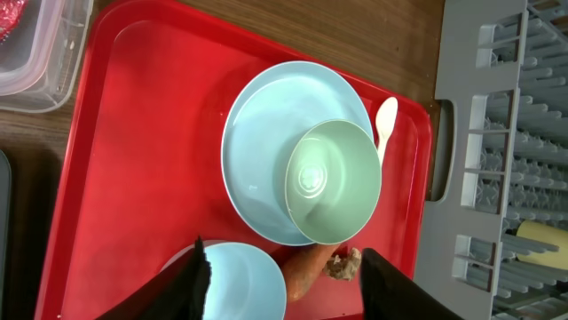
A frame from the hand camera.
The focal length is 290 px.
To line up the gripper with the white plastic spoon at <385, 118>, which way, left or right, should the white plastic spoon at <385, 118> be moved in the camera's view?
left
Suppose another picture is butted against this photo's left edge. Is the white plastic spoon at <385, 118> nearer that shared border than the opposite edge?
no
